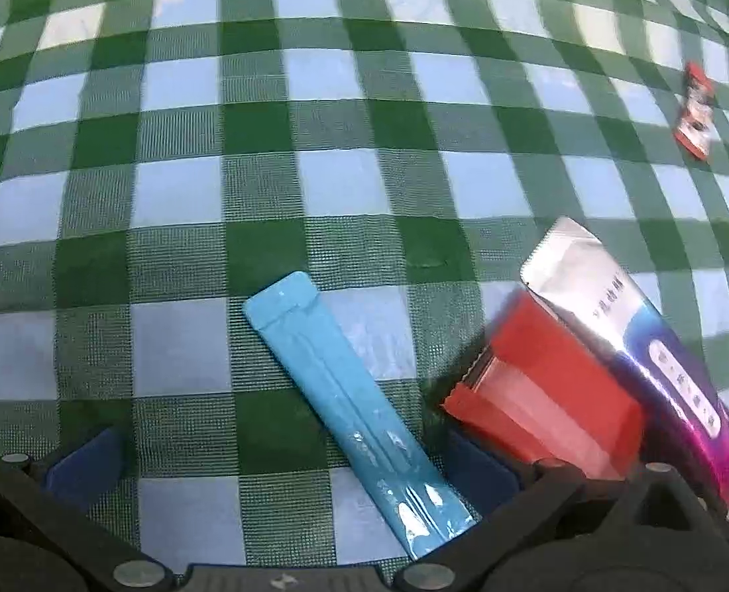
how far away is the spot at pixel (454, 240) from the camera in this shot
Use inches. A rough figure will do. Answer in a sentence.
The depth of the spot at pixel (454, 240) is 7 inches.

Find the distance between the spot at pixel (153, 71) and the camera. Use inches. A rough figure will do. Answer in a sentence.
Measured from the camera, the spot at pixel (153, 71) is 7 inches away.

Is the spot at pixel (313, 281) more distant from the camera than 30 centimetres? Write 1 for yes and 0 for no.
0

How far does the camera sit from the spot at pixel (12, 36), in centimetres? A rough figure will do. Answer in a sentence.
The camera sees the spot at pixel (12, 36) at a depth of 19 centimetres.

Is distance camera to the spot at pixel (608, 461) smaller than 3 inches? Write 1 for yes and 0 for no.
0

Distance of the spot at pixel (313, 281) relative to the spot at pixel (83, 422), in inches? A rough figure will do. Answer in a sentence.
Measured point to point, the spot at pixel (83, 422) and the spot at pixel (313, 281) are 4 inches apart.

